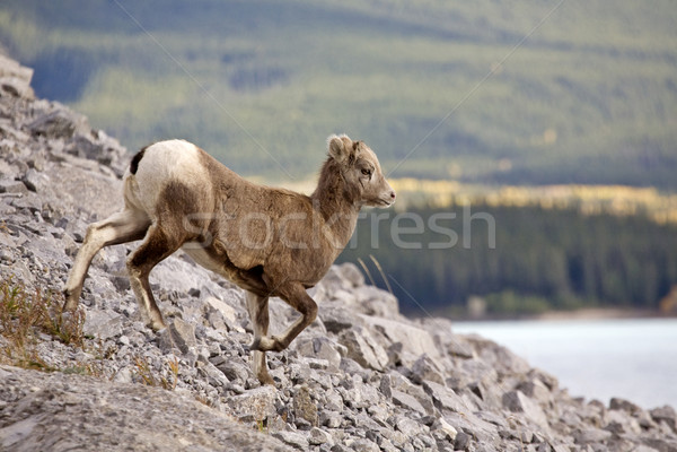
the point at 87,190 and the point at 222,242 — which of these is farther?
the point at 87,190

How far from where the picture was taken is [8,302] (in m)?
18.2

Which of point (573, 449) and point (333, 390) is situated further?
point (573, 449)

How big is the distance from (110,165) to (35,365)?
14923mm

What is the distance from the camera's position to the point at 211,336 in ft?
65.8

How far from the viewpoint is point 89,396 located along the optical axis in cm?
1406

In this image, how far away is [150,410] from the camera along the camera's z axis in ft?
46.1

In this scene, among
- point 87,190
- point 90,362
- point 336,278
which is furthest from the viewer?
point 336,278

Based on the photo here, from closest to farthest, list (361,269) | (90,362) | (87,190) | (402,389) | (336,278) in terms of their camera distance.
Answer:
(90,362) → (402,389) → (87,190) → (336,278) → (361,269)

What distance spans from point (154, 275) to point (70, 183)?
4632 mm

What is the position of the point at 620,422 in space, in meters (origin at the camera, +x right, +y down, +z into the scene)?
(5.80, 4.03, 32.94)

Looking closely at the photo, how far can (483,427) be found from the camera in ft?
71.1

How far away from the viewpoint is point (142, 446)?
12.6 metres

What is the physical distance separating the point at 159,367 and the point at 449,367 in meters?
11.9

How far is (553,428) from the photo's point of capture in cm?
2844

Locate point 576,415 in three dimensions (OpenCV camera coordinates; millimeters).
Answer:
(4716, 3753, 31734)

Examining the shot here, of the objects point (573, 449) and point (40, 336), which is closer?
point (40, 336)

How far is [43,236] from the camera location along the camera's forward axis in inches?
882

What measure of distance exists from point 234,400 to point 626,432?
1572cm

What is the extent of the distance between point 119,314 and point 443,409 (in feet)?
16.5

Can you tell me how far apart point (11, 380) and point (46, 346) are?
2939 mm

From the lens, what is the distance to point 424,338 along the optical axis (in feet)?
96.3

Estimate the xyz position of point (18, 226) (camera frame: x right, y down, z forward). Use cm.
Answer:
(-446, 1, 2228)
